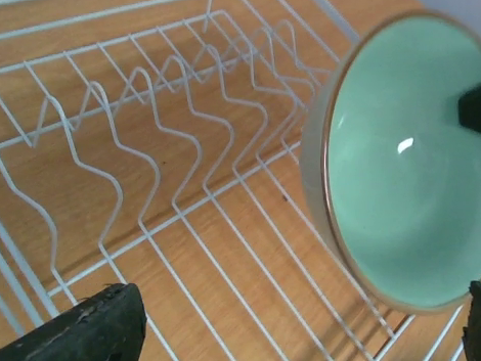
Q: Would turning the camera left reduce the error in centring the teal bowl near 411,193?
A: No.
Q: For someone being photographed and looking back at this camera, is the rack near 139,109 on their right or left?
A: Right.
